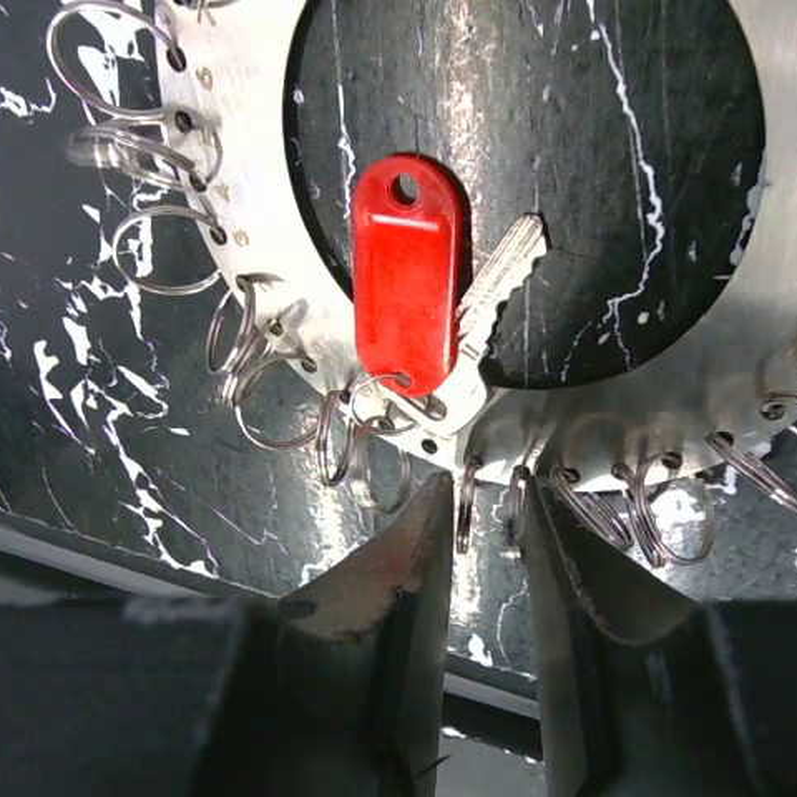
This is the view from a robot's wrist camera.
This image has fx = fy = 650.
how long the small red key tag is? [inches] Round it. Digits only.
2
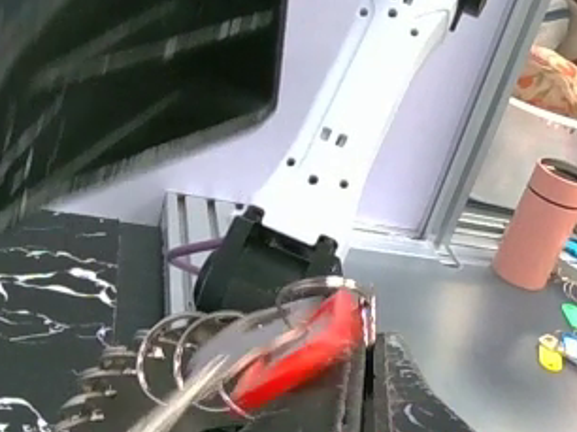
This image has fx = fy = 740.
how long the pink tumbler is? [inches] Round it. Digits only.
6
